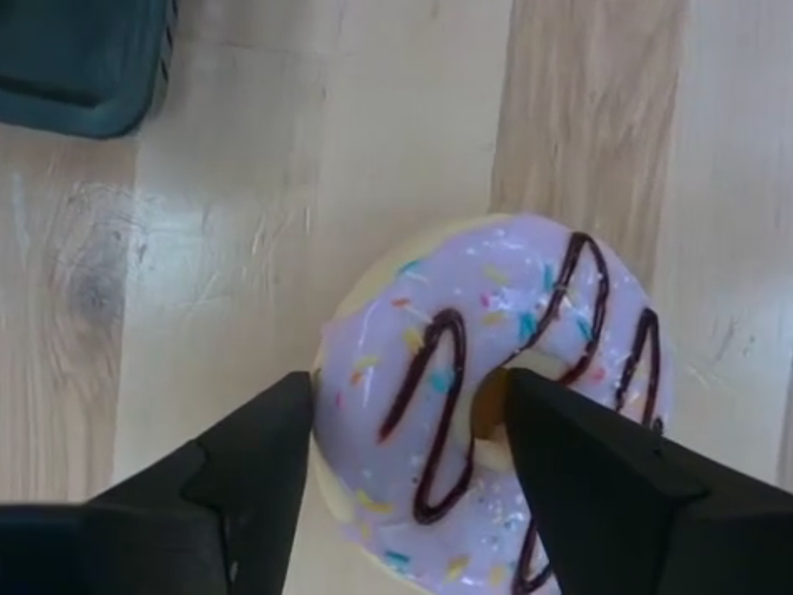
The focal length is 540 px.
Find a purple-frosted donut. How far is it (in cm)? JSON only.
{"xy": [413, 328], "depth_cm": 10.0}
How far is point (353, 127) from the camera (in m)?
0.13
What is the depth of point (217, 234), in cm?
13.2
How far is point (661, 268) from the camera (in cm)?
14.4
